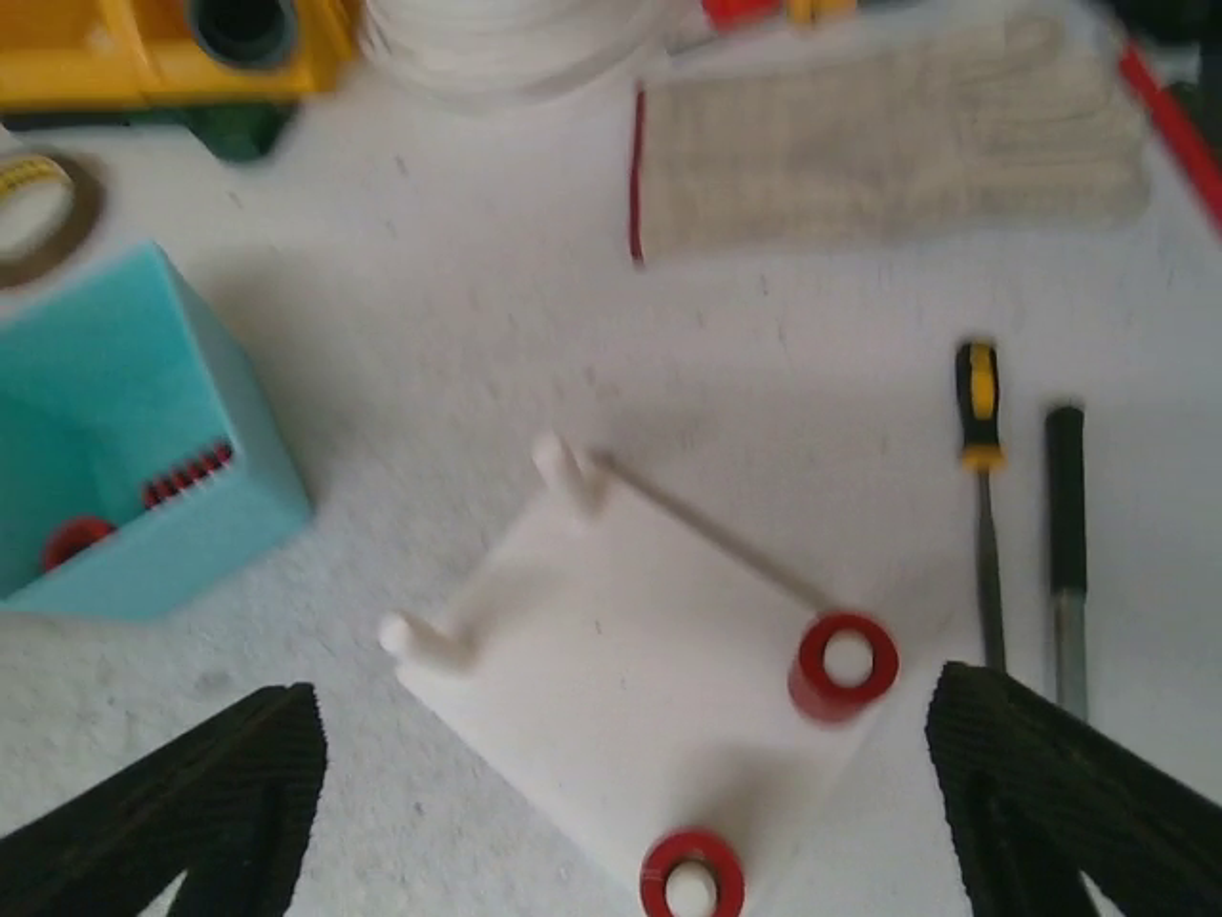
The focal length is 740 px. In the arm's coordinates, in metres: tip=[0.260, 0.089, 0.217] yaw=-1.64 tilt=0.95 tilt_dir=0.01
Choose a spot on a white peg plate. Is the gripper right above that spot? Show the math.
White peg plate: at (631, 652)
Spot straight below the gripper: (686, 790)
Offset right in the image: about -0.019 m
Offset up in the image: about 0.050 m
Image right, in the arm's axes = (cos(yaw), sin(yaw)) = (cos(-1.64), sin(-1.64)) = (-0.069, -0.998)
Image up, in the arm's axes = (-sin(yaw), cos(yaw)) = (0.998, -0.069)
Move = offset right * image right + offset up * image up = -0.019 * (-0.069, -0.998) + 0.050 * (0.998, -0.069) = (0.051, 0.016) m
New position = tip + move = (0.260, 0.089) + (0.051, 0.016) = (0.311, 0.105) m
Length of the move = sqrt(0.051^2 + 0.016^2) = 0.053 m
Lined up (within 0.02 m)? 0.053 >= 0.02, so no
